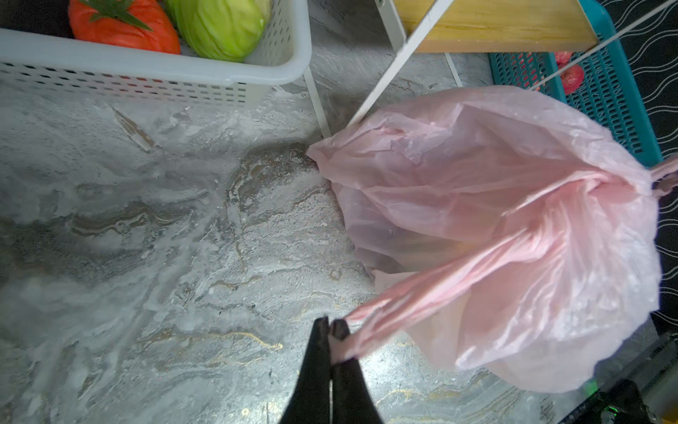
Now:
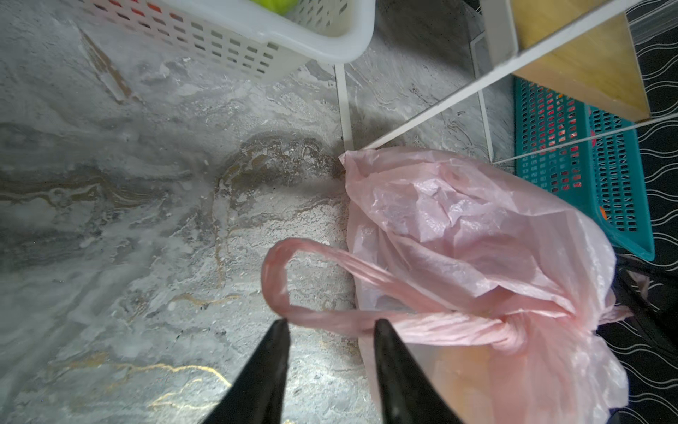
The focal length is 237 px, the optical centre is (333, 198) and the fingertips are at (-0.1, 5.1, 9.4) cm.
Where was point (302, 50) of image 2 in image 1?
[260, 81]
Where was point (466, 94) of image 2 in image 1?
[393, 71]
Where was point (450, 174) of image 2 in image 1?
[393, 129]
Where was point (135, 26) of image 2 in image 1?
[147, 95]
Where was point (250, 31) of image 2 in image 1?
[220, 80]
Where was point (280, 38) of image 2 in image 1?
[242, 78]
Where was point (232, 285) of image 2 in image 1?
[253, 269]
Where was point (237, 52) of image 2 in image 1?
[219, 93]
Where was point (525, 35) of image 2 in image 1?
[415, 23]
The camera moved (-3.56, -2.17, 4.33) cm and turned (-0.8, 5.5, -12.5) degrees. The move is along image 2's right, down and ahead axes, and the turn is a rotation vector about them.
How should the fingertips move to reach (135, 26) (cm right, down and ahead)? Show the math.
In image 1: (147, 95)
Lens distortion: small, but non-square pixels can throw off triangulation
Estimated depth ≈ 15.7 cm
Right of the camera ≈ -13.1 cm
Down from the camera ≈ -10.7 cm
Offset = (right, down, depth) - fingertips = (-13.1, -10.7, 15.7) - (-0.1, 5.1, 9.4) = (-13.0, -15.8, 6.3) cm
Would closing now pinch that exact spot? no
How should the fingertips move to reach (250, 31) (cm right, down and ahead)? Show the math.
In image 1: (220, 80)
Lens distortion: small, but non-square pixels can throw off triangulation
Estimated depth ≈ 11.2 cm
Right of the camera ≈ -3.9 cm
Down from the camera ≈ -7.3 cm
Offset = (right, down, depth) - fingertips = (-3.9, -7.3, 11.2) - (-0.1, 5.1, 9.4) = (-3.8, -12.4, 1.8) cm
Would closing now pinch that exact spot? no
